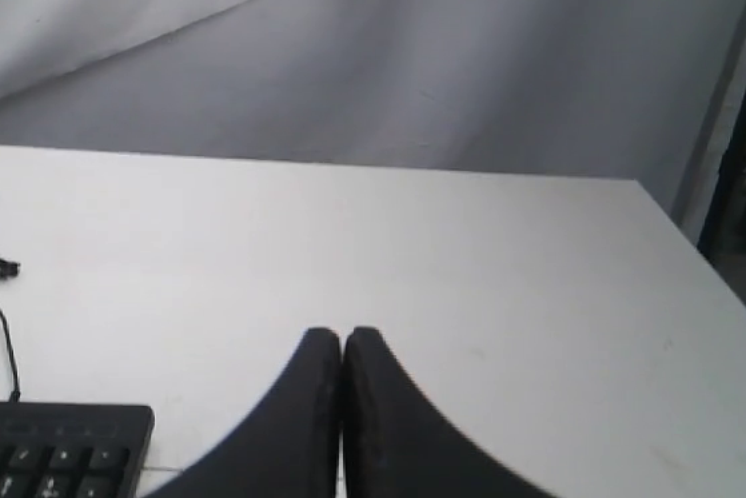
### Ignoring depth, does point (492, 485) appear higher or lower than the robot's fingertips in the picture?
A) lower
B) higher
A

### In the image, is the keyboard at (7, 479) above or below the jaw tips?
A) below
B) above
A

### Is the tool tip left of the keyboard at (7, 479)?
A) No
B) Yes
A

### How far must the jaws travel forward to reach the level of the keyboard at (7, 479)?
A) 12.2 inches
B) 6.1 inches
B

